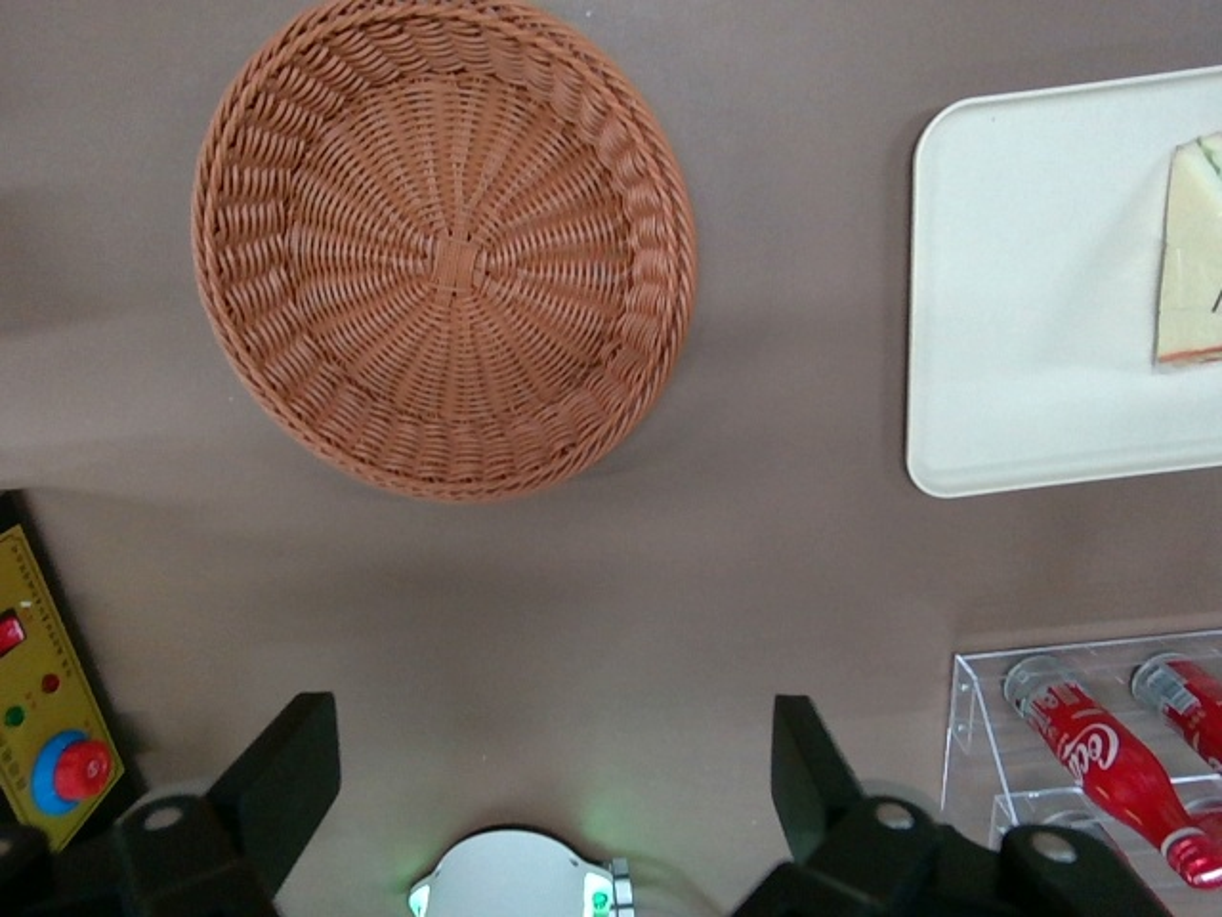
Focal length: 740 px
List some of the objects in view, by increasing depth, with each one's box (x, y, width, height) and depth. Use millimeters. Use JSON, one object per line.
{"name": "brown wicker basket", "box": [193, 0, 502, 501], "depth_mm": 466}
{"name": "white rectangular tray", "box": [907, 67, 315, 430], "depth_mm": 478}
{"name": "red coca-cola bottle", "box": [1004, 655, 218, 233], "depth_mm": 496}
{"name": "yellow control box", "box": [0, 495, 124, 355], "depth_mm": 544}
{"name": "clear plastic container", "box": [941, 630, 281, 287], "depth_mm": 644}

